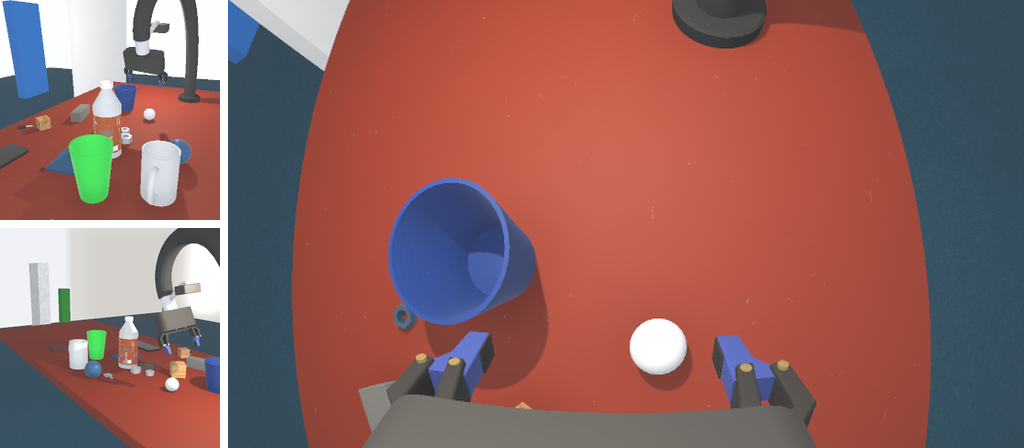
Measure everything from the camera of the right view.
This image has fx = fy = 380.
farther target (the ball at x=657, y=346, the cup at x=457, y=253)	The cup
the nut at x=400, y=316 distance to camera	0.289 meters
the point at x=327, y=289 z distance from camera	0.306 meters
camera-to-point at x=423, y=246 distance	0.242 meters
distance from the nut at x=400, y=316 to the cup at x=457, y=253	0.090 meters
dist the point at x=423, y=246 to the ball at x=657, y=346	0.176 meters
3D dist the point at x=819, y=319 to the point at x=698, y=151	0.166 meters
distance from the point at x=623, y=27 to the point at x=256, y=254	1.899 meters
